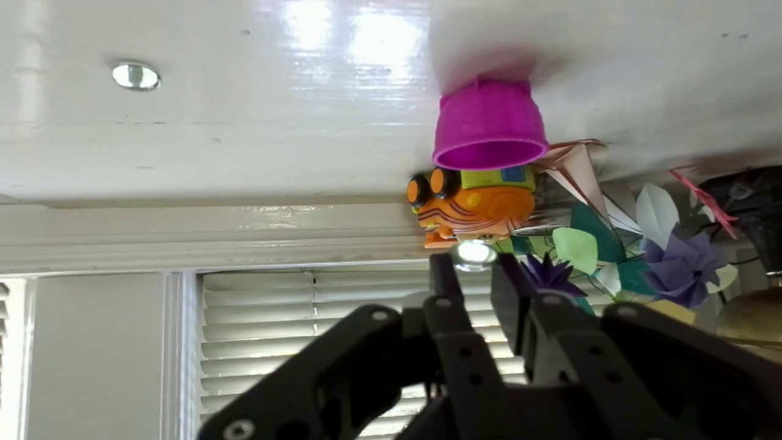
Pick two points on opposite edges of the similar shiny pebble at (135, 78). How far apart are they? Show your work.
Real size ≈ 1.4 cm
Opposite edges: (135, 91), (137, 60)
Size in the image = sqrt((137 - 135)^2 + (91 - 60)^2) = 31 px
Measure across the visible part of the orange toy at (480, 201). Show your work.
Real size ≈ 11.6 cm
Opposite edges: (412, 211), (534, 194)
Size in the image = sqrt((534 - 412)^2 + (211 - 194)^2) = 123 px
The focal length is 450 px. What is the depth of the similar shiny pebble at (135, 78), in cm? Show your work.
Depth = focal length * real size / size in the image = 450 * 1.4 / 31 = 20.3 cm
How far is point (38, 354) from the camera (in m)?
0.473
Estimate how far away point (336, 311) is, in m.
0.537
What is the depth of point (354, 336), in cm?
11.0
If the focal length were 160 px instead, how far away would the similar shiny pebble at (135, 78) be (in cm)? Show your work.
Depth = focal length * real size / size in the image = 160 * 1.4 / 31 = 7.2 cm
